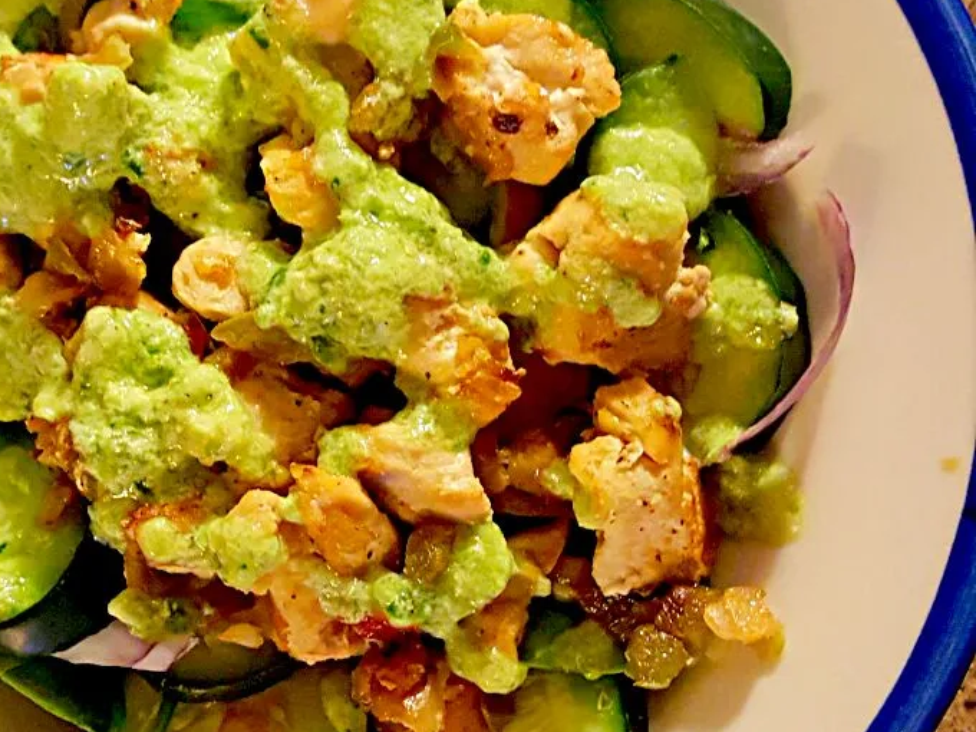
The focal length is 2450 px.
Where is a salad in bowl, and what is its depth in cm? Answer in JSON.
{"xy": [283, 296], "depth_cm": 36.9}
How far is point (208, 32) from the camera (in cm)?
39.5
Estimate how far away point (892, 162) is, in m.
0.379
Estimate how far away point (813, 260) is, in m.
0.392
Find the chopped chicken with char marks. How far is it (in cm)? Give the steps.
Pixel: (639, 491)
Endpoints: (623, 379), (650, 589)
Span in the image = √((650 − 623)² + (589 − 379)²) = 212 px
Actual span ≈ 3.3 cm
Depth = focal length × actual span / span in the image = 2450 × 3.3 / 212 = 38.1 cm
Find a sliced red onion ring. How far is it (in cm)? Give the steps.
Pixel: (837, 320)
Endpoints: (722, 460), (844, 210)
Span in the image = √((844 − 722)² + (460 − 210)²) = 278 px
Actual span ≈ 4.4 cm
Depth = focal length × actual span / span in the image = 2450 × 4.4 / 278 = 38.8 cm
